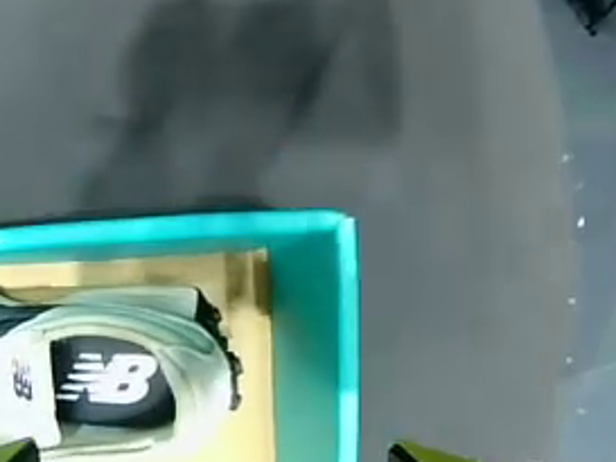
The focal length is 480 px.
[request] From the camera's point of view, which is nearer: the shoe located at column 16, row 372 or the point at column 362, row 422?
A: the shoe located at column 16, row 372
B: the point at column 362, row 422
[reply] A
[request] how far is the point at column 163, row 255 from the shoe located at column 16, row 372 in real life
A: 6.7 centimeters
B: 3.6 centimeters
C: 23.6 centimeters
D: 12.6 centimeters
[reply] D
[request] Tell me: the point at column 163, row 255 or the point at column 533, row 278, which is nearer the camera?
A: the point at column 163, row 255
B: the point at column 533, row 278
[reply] A
